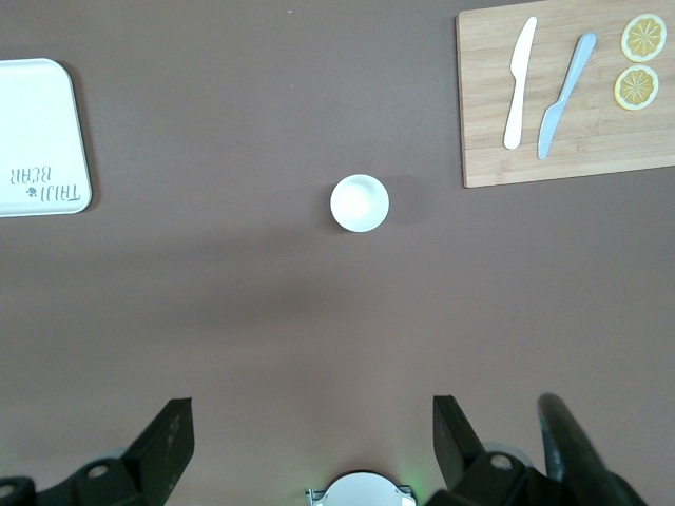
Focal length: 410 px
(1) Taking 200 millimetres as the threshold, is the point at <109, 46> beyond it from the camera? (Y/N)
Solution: Y
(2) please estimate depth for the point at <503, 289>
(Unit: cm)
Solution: 64.5 centimetres
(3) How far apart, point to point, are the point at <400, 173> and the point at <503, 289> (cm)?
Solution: 24.7 centimetres
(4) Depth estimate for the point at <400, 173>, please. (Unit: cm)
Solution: 61.0 centimetres
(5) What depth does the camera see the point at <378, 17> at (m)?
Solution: 0.564 metres
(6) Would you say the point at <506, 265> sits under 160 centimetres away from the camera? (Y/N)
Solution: Y
